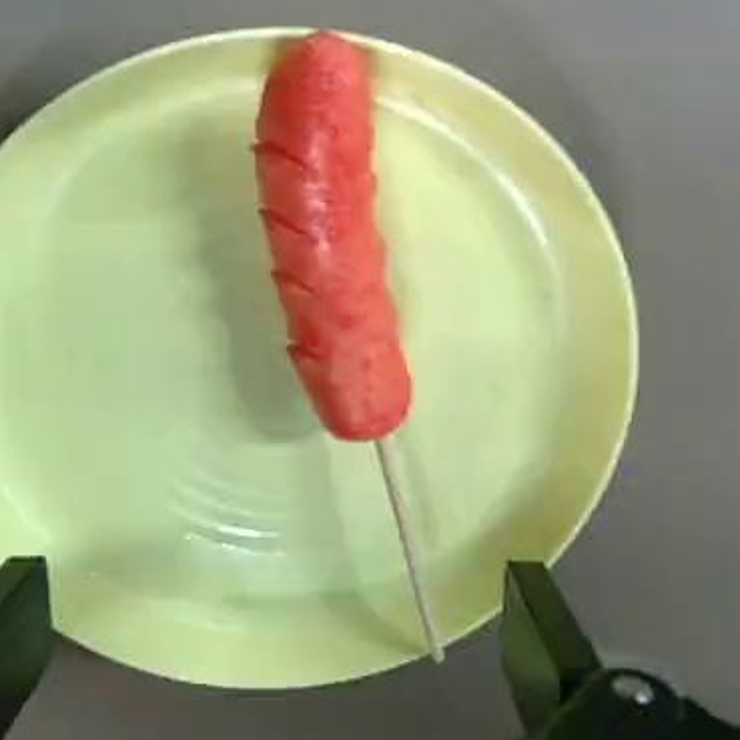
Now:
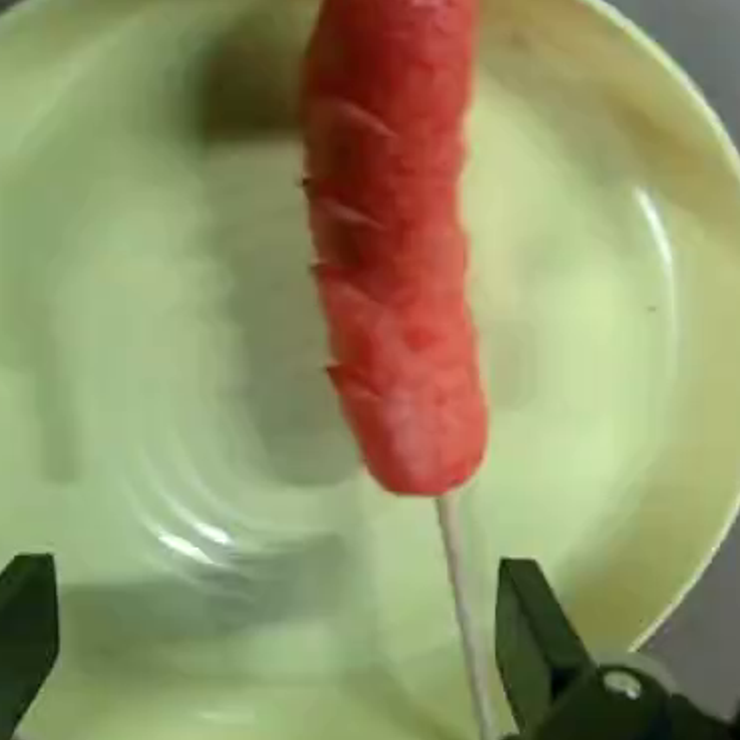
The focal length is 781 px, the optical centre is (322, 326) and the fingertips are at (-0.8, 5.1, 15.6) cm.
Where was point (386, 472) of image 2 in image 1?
[331, 422]
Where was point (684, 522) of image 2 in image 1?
[583, 457]
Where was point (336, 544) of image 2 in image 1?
[308, 487]
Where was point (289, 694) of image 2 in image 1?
[283, 612]
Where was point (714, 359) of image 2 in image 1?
[593, 331]
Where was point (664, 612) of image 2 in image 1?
[573, 531]
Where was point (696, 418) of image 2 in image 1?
[585, 376]
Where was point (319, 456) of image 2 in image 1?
[291, 415]
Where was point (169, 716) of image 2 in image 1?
[198, 634]
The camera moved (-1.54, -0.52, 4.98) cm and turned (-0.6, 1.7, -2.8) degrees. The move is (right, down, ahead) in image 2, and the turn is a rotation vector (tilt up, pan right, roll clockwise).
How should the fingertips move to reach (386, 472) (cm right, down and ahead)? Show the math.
Match in image 1: (331, 422)
Lens distortion: small
Corrected for the turn = (331, 422) rotated by (0.6, -1.7, 2.8) degrees = (303, 413)
Shift in x = 303 − 386 = -83 px
Pixels from centre = 303 − 322 = -19 px
Depth = (focal length × move right − pixels from centre × move ahead) / shift = (781 × (-1.54) − (-19) × 4.98) / (-83) = (-1202.74 − (-94.62)) / (-83) = -1108.12 / (-83) = 13.4 cm
Right of the camera = (x − centre x) × depth / focal length = (386 − 322) × 13.4 / 781 = 1.1 cm
Down from the camera = (y − centre y) × depth / focal length = (472 − 326) × 13.4 / 781 = 2.5 cm
Offset = (right, down, depth) − fingertips = (1.1, 2.5, 13.4) − (-0.8, 5.1, 15.6) = (1.9, -2.6, -2.2) cm
Between the fingers? no
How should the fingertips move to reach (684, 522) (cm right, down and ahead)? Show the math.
Match in image 1: (583, 457)
Lens distortion: small
Corrected for the turn = (583, 457) rotated by (0.6, -1.7, 2.8) degrees = (551, 459)
Shift in x = 551 − 684 = -133 px
Pixels from centre = 551 − 322 = 229 px
Depth = (focal length × move right − pixels from centre × move ahead) / shift = (781 × (-1.54) − 229 × 4.98) / (-133) = (-1202.74 − 1140.42) / (-133) = -2343.16 / (-133) = 17.6 cm
Right of the camera = (x − centre x) × depth / focal length = (684 − 322) × 17.6 / 781 = 8.2 cm
Down from the camera = (y − centre y) × depth / focal length = (522 − 326) × 17.6 / 781 = 4.4 cm
Offset = (right, down, depth) − fingertips = (8.2, 4.4, 17.6) − (-0.8, 5.1, 15.6) = (9.0, -0.7, 2.0) cm
Between the fingers? no
